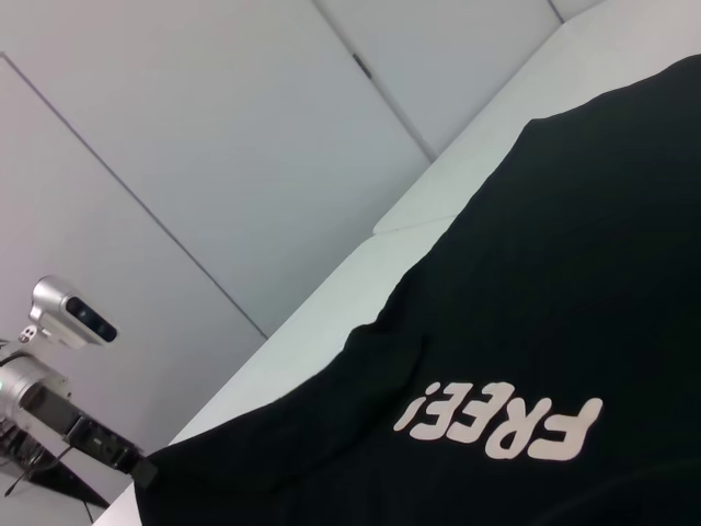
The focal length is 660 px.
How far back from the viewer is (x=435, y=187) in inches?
38.55

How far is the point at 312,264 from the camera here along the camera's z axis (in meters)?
1.056

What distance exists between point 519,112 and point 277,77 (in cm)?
36.9

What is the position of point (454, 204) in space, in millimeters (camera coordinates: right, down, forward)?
(126, -78, 863)

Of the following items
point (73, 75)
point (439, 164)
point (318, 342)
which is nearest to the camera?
point (318, 342)

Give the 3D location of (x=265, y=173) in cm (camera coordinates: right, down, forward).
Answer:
(-14.0, -13.9, 101.6)

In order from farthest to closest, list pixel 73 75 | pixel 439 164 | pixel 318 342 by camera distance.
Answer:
1. pixel 439 164
2. pixel 73 75
3. pixel 318 342

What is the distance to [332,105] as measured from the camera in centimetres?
105.1

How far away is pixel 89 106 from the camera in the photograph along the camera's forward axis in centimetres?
92.2

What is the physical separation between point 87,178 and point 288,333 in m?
0.365

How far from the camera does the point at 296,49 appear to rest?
3.356 feet

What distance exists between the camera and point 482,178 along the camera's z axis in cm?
86.9

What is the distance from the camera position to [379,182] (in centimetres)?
109.1

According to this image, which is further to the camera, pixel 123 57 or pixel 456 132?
pixel 456 132

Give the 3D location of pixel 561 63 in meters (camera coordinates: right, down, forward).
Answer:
(0.325, -0.321, 1.065)

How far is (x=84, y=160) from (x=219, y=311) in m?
0.291

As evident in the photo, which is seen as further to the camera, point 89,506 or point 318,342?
point 89,506

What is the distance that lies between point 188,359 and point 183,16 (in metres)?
0.502

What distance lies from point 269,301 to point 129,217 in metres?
0.241

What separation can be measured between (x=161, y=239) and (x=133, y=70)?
0.241 metres

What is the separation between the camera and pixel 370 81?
107.6 centimetres

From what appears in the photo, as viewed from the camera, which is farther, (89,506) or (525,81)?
(525,81)

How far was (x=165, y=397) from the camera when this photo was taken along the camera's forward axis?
998 mm
